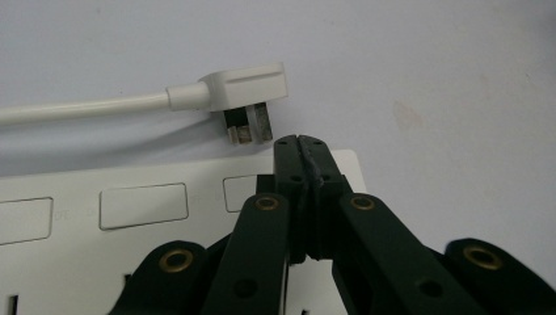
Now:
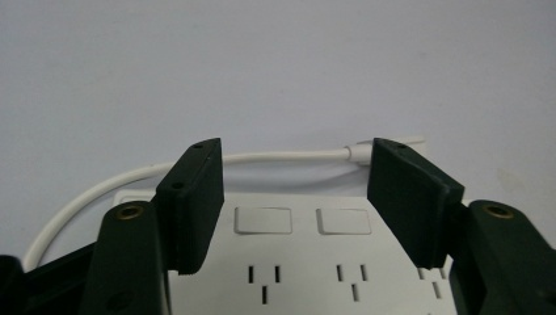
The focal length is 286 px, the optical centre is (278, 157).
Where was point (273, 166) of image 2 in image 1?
[73, 125]
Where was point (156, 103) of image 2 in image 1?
out of view
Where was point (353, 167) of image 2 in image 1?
[200, 116]
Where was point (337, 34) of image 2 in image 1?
out of view
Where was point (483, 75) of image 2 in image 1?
out of view
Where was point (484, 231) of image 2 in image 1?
on the gripper
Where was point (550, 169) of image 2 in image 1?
[453, 98]
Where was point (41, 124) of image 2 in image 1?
out of view
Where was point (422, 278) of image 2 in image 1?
hidden
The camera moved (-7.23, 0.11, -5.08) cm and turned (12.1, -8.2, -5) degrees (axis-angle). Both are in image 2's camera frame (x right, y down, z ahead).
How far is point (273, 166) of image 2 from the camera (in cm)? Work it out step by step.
In image 1: (73, 125)
Lens distortion: small
Corrected for the turn = (73, 125) rotated by (-12.1, 8.2, 5) degrees = (131, 171)
Parallax in x = 131 - 273 = -142 px
Pixels from centre = 131 - 278 = -147 px
Depth = (focal length * move right - pixels from centre * move ahead) / parallax = (286 * (-7.23) - (-147) * (-5.08)) / (-142) = (-2067.78 - 746.76) / (-142) = -2814.54 / (-142) = 19.8 cm
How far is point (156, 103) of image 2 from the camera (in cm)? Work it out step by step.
In image 1: out of view, so can't triangulate
Estimated depth: about 21.0 cm
